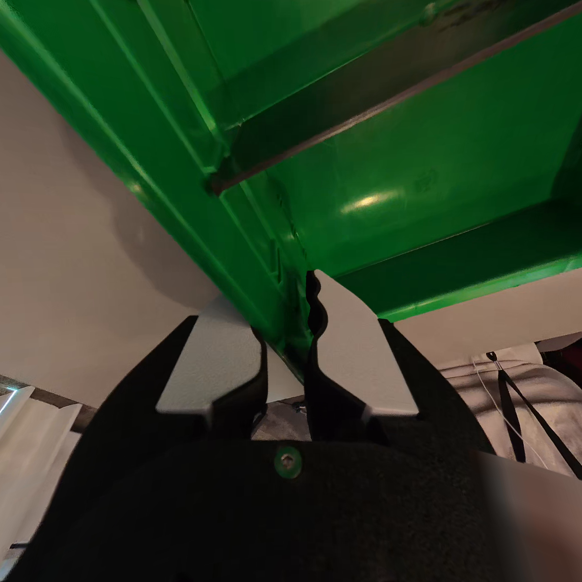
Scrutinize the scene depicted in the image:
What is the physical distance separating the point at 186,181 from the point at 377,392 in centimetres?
7.7

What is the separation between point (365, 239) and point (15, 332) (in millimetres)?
316

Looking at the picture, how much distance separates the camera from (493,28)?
0.221 ft

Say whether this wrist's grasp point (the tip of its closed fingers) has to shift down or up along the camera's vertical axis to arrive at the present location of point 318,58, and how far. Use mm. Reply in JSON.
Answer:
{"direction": "up", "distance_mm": 92}

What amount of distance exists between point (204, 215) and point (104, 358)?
0.906 feet

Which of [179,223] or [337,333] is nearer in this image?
[179,223]

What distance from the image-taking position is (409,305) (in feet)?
0.568

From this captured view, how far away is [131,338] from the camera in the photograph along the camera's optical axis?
24.1 cm

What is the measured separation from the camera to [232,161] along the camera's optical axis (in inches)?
3.19

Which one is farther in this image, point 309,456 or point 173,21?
point 173,21

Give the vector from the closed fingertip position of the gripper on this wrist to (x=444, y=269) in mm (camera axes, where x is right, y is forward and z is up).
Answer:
(112, 31, 7)

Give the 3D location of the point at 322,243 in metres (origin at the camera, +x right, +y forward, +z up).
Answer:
(0.023, 0.177, 0.034)

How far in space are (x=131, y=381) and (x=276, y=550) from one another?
0.055 meters

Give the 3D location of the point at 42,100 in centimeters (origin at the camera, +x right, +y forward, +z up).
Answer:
(-11.5, 11.3, 8.8)

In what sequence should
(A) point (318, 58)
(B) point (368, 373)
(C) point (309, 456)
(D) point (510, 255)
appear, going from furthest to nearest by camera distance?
(D) point (510, 255) → (A) point (318, 58) → (B) point (368, 373) → (C) point (309, 456)

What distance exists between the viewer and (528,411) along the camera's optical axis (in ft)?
1.204

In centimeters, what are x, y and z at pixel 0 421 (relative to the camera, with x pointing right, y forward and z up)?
(-183.8, 154.6, -82.6)

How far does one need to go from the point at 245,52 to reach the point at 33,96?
100mm

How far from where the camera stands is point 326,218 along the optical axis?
0.535ft

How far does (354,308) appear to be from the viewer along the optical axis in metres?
0.100

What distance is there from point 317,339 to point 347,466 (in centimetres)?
4.1

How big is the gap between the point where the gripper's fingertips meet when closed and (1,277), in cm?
21.2

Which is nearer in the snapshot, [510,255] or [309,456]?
[309,456]

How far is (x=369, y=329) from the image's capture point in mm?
89

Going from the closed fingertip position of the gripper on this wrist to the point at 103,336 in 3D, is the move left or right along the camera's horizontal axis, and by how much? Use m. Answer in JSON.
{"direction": "left", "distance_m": 0.180}

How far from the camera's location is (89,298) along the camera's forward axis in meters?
0.199

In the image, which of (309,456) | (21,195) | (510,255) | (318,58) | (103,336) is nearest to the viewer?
(309,456)
